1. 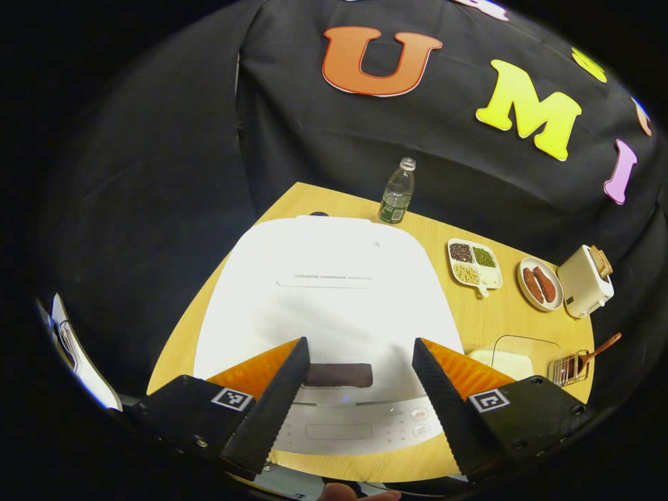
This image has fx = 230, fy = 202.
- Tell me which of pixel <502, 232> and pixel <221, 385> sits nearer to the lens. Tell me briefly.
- Pixel <221, 385> is nearer the lens.
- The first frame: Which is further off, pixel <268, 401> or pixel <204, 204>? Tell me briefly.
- Pixel <204, 204> is more distant.
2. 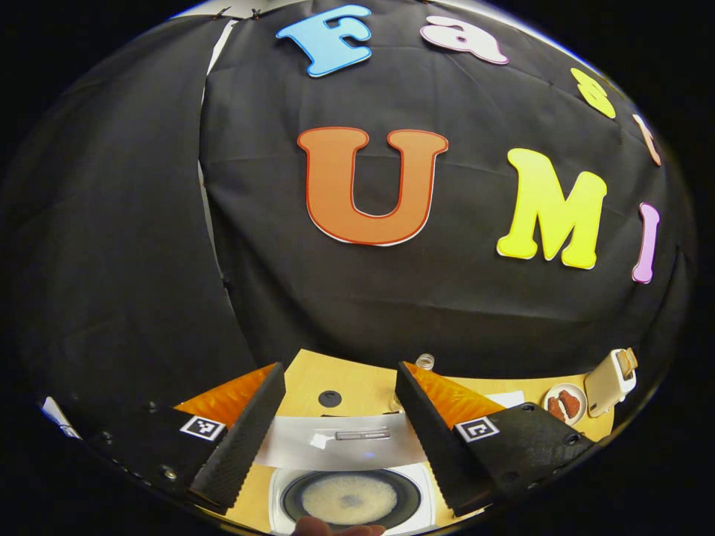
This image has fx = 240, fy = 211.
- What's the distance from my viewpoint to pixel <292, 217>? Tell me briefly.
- I'd say 50.3 cm.
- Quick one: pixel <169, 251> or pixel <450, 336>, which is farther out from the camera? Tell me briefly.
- I think pixel <450, 336>.
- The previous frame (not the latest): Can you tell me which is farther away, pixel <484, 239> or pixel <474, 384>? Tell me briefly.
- Farther: pixel <484, 239>
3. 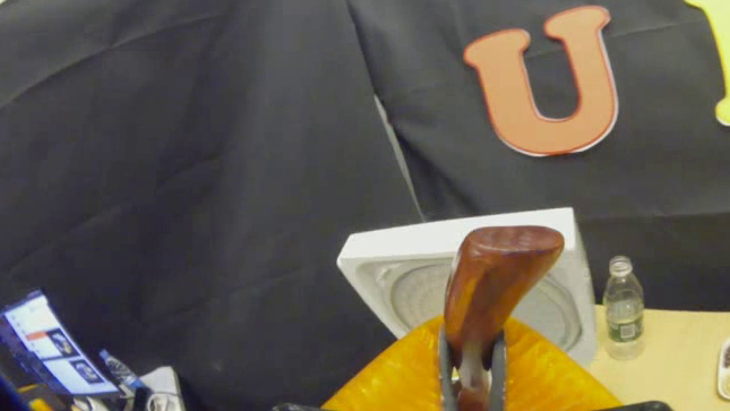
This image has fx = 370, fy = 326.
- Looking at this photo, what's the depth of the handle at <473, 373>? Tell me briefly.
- That's 11.2 cm.
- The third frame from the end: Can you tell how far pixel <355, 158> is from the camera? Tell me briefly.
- Approximately 56.2 cm.
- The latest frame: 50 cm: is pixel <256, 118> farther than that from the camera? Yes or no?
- Yes.
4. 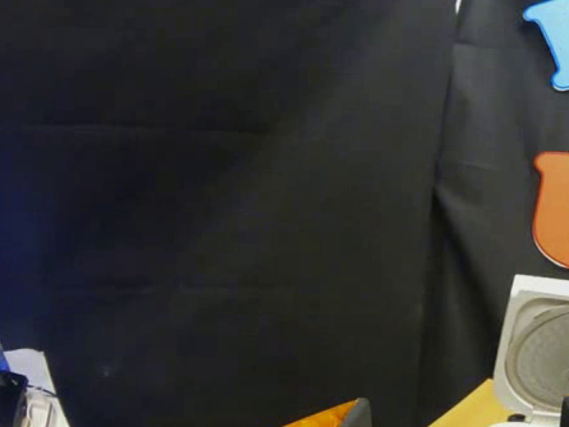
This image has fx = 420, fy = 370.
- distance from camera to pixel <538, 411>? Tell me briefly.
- Pixel <538, 411> sits about 40.4 cm away.
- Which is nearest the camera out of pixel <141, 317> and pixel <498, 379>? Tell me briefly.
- That would be pixel <498, 379>.
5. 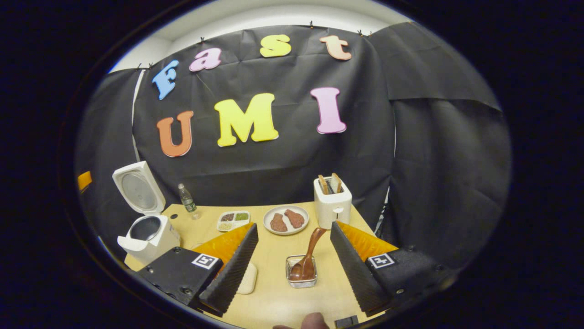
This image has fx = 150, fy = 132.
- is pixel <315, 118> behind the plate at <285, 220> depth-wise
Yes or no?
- Yes.
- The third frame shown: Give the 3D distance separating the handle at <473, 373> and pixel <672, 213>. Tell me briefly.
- Roughly 57.9 cm.
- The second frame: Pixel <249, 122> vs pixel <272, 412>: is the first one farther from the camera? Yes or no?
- Yes.
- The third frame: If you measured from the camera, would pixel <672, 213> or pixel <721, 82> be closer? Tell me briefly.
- pixel <721, 82>
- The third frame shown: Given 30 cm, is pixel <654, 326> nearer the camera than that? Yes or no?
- No.
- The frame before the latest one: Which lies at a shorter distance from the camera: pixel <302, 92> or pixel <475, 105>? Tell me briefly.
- It looks like pixel <302, 92> is nearer.
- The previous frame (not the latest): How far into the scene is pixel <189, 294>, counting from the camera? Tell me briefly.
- 68.2 cm from the camera.
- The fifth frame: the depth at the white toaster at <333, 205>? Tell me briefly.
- Depth: 46.9 cm.
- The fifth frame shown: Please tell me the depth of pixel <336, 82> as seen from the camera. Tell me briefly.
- About 70.1 cm.
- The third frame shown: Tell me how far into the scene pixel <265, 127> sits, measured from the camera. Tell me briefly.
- Looks like 100.2 cm.
